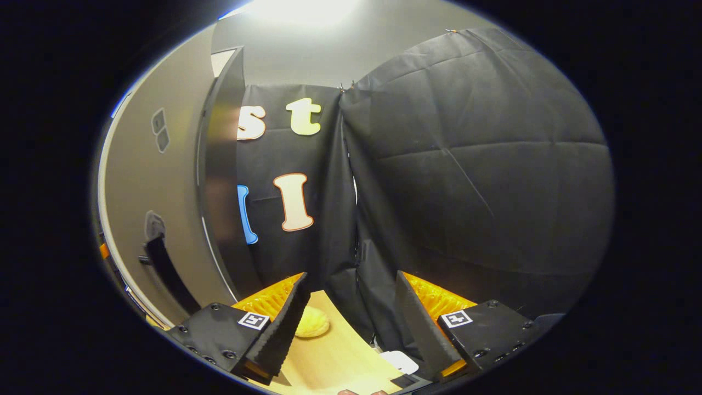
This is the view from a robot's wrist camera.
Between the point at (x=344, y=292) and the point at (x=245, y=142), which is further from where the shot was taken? point at (x=344, y=292)
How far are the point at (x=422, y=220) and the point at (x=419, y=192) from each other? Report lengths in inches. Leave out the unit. 4.3
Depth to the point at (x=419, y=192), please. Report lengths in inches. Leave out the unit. 21.6
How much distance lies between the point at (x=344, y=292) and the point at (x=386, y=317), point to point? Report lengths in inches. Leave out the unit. 12.0
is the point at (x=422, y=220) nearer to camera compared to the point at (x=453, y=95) nope
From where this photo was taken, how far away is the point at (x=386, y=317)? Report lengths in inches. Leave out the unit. 30.0
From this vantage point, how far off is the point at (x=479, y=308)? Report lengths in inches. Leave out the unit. 2.4
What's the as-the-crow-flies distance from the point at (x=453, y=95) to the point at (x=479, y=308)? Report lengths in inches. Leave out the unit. 22.2
